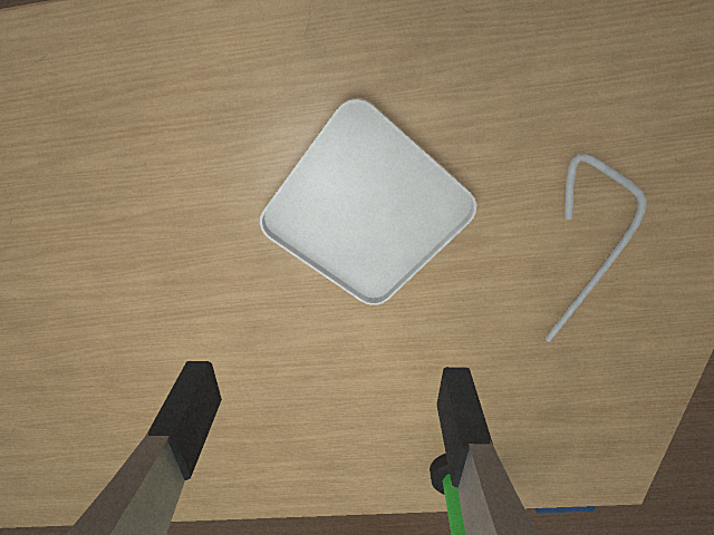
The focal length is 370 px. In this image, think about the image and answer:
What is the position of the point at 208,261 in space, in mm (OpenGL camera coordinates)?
(-155, 6, -389)

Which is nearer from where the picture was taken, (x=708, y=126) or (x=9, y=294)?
(x=708, y=126)

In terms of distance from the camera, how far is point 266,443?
0.542 meters

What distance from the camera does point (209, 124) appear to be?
0.320 m

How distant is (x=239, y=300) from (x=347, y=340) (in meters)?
0.131

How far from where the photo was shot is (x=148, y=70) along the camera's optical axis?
0.987ft

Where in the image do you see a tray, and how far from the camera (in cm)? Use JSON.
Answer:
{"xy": [366, 204], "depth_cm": 35.0}

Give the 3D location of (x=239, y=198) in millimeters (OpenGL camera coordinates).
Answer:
(-111, 65, -354)

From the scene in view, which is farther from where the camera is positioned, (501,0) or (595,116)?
(595,116)

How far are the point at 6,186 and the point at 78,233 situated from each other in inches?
2.77

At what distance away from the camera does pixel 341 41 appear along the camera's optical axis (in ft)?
0.941

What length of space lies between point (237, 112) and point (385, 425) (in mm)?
424

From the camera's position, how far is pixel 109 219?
14.49 inches

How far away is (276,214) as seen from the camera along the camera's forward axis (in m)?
0.357

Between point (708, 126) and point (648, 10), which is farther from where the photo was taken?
point (708, 126)

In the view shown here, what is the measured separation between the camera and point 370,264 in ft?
1.255

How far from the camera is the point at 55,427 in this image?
53.7cm

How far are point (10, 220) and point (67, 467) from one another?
0.435 m
